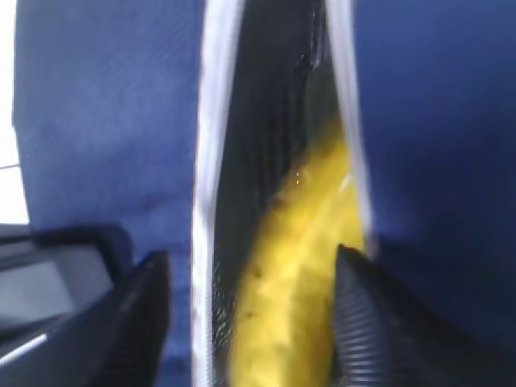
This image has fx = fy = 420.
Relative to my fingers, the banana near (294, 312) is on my right.
